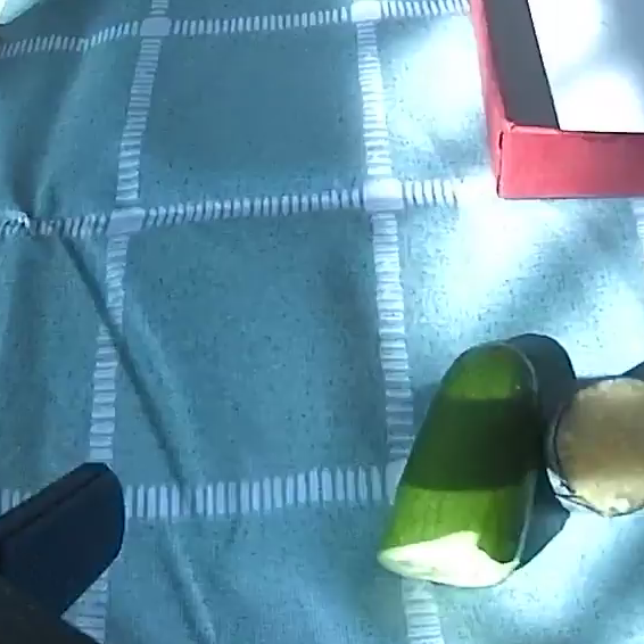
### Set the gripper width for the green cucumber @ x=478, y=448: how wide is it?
It's about 1.3in across.

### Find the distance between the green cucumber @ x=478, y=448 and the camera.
It's 8.1in away.

